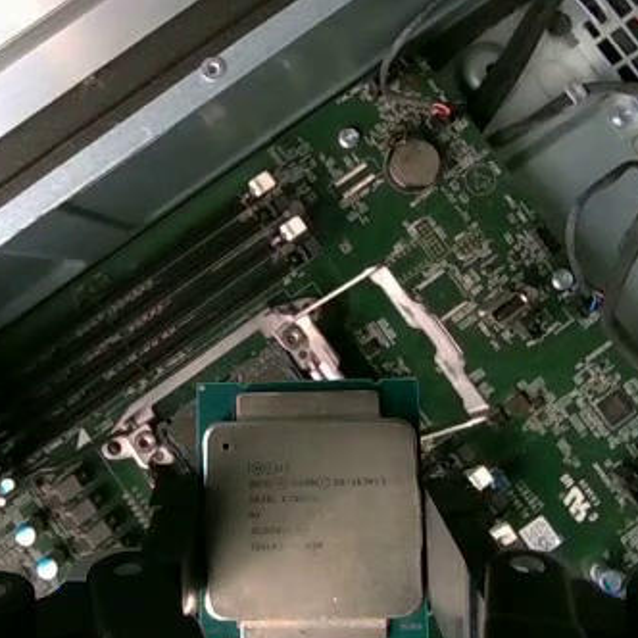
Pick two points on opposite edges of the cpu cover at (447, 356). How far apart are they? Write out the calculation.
Real span ≈ 6.9 cm
Edge pixels: (381, 267), (488, 412)
Span in pixels = √((488 - 381)² + (412 - 267)²) = 180 px
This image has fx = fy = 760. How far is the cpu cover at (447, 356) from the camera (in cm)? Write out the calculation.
Depth = focal length × real span / span in pixels = 760 × 6.9 / 180 = 29.1 cm
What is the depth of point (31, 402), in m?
0.299
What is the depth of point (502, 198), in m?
0.303
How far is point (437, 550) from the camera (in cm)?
13.7
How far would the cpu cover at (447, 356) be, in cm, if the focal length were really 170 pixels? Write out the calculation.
Depth = focal length × real span / span in pixels = 170 × 6.9 / 180 = 6.5 cm
